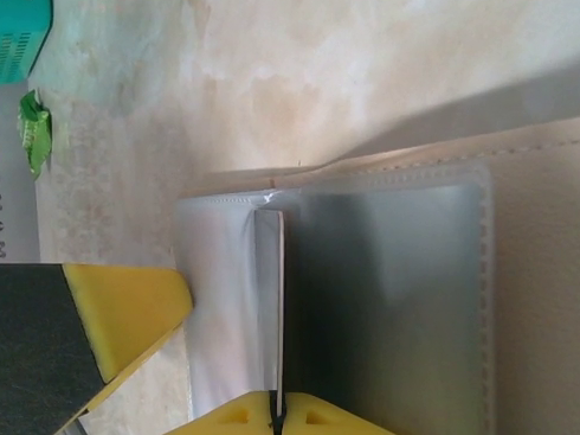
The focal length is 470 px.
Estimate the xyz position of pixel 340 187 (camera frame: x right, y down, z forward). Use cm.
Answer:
(1.1, -0.7, 10.6)

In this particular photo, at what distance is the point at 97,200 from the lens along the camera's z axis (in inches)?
12.15

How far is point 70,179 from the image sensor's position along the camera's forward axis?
0.38 m

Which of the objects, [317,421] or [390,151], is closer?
[317,421]

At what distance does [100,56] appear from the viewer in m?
0.28

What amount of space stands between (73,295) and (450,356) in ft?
0.32

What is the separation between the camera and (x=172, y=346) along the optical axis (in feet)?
0.70

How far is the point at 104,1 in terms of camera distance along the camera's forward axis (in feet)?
0.88

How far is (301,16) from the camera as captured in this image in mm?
124

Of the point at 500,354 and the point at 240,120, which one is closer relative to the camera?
the point at 500,354

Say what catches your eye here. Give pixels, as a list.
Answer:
- card [279, 309]

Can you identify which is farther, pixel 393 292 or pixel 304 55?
pixel 304 55

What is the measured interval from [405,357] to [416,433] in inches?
0.59

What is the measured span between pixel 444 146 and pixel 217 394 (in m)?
0.11

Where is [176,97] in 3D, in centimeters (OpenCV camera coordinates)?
(-4.6, -4.9, 19.2)

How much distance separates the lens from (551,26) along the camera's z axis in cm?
7.4

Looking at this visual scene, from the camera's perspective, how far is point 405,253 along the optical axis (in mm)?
91

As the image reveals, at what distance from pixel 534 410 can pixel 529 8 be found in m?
0.07
